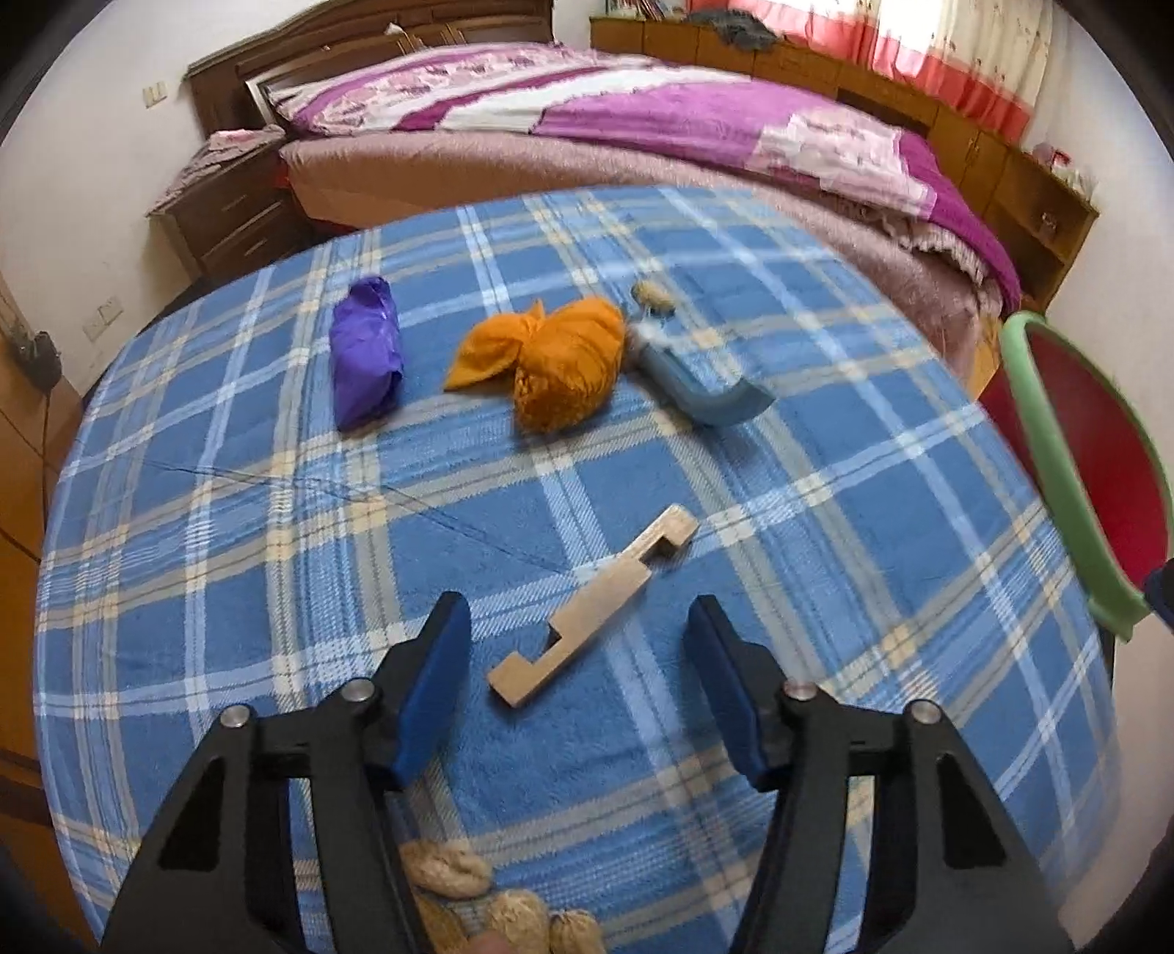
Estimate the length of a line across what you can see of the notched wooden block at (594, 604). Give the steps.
Actual span: about 1.3 cm
Edge pixels: (578, 587), (610, 621)
Apparent span = sqrt((610 - 578)^2 + (621 - 587)^2) = 47 px
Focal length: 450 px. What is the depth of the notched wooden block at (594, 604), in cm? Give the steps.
Distance = focal length * actual span / apparent span = 450 * 1.3 / 47 = 12.4 cm
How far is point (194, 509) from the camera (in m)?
0.141
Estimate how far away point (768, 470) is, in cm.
15.5
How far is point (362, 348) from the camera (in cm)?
15.8
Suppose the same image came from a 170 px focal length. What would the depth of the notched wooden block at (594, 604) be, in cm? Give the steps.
Distance = focal length * actual span / apparent span = 170 * 1.3 / 47 = 4.7 cm
